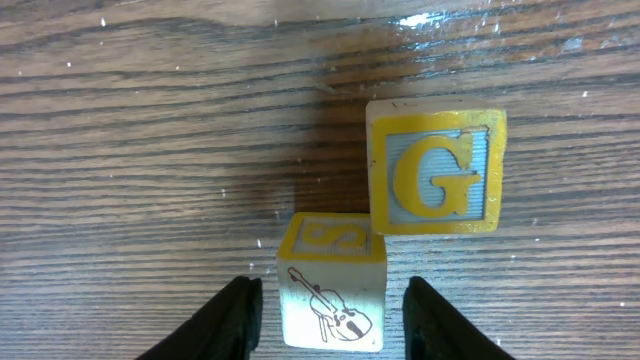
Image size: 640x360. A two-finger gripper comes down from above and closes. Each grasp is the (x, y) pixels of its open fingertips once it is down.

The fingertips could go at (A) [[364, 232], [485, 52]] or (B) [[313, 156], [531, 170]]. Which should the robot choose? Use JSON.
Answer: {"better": "B", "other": "blocked"}

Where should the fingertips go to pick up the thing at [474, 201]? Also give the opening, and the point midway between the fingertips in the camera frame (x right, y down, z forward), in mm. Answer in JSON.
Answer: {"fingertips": [[329, 154], [513, 147]], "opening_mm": 53, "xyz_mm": [29, -9, 96]}

